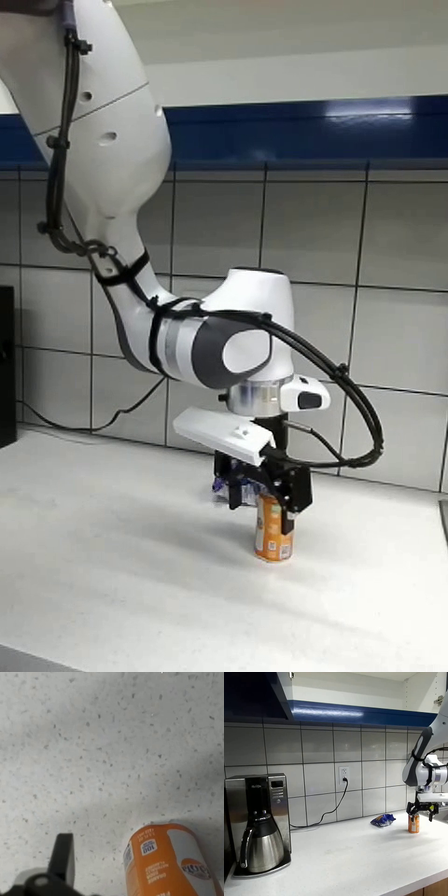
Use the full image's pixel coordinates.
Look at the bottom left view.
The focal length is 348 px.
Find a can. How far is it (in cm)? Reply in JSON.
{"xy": [167, 871], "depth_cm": 19.6}
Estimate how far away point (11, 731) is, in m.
0.218
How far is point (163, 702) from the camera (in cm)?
21.2
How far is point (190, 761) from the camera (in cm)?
22.9
